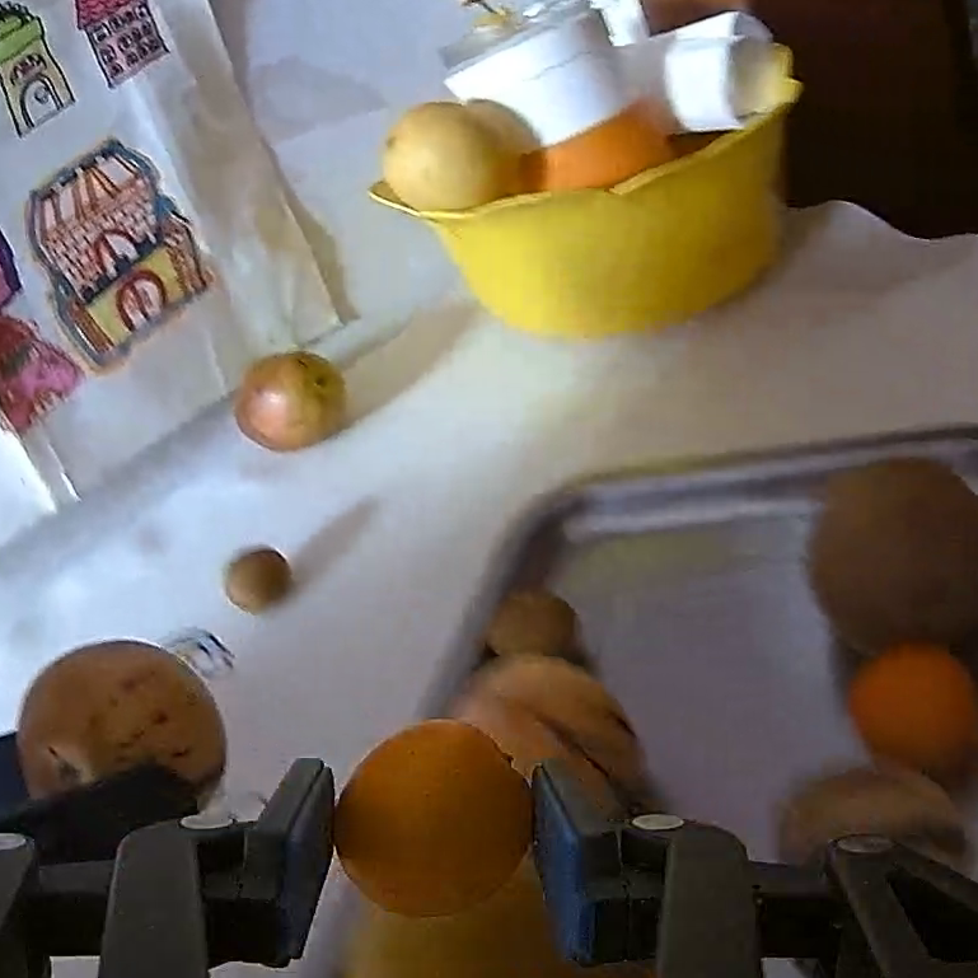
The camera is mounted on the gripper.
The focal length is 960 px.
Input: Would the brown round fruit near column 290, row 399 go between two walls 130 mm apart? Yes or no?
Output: yes
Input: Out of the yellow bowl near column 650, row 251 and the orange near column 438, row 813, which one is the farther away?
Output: the yellow bowl
